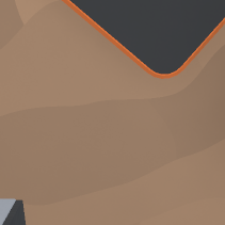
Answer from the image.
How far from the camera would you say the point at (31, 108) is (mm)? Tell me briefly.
The camera is separated from the point at (31, 108) by 138 mm.
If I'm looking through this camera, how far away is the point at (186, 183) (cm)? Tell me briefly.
The point at (186, 183) sits 14.6 cm from the camera.
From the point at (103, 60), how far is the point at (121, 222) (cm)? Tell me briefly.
Going straight from the point at (103, 60) to the point at (121, 222) covers 7.6 cm.
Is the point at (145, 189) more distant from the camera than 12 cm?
Yes.
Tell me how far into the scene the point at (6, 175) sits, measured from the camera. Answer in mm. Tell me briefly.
Relative to the camera, the point at (6, 175) sits at a depth of 149 mm.
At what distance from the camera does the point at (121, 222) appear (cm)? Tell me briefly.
The z-distance from the camera to the point at (121, 222) is 15.4 cm.
